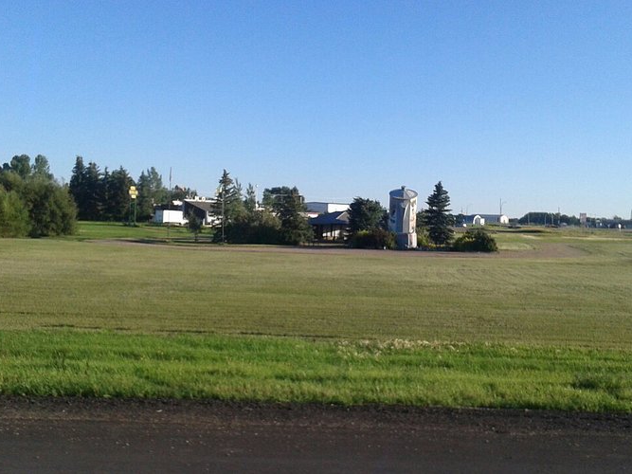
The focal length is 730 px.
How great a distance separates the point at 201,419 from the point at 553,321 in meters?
15.0

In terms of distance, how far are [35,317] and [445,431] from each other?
1379 cm

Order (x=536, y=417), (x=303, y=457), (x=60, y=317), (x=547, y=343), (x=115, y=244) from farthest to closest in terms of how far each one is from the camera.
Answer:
(x=115, y=244)
(x=60, y=317)
(x=547, y=343)
(x=536, y=417)
(x=303, y=457)

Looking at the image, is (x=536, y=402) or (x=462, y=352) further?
(x=462, y=352)

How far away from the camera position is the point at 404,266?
1826 inches

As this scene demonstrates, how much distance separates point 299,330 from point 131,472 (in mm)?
11232

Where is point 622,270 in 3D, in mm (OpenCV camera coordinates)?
(19929, 2193, 47321)

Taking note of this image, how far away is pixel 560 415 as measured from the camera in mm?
7474

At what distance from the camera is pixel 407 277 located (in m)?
37.2

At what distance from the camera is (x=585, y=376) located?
31.4 ft

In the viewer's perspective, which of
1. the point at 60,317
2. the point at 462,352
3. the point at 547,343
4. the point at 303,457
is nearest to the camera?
the point at 303,457

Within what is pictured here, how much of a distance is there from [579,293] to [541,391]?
23.0m

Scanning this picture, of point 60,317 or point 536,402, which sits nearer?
point 536,402

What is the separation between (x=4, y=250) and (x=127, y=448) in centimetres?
5126

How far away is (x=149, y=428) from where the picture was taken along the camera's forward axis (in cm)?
676

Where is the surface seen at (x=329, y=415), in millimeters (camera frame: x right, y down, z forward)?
(133, 1788, 7292)

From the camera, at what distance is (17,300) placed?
2191 cm

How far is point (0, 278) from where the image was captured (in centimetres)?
3045

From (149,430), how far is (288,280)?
87.3 ft

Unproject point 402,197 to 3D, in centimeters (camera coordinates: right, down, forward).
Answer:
(921, -420, 7776)

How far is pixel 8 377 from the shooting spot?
8.51 metres

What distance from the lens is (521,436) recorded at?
22.0ft

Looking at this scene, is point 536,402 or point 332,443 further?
point 536,402
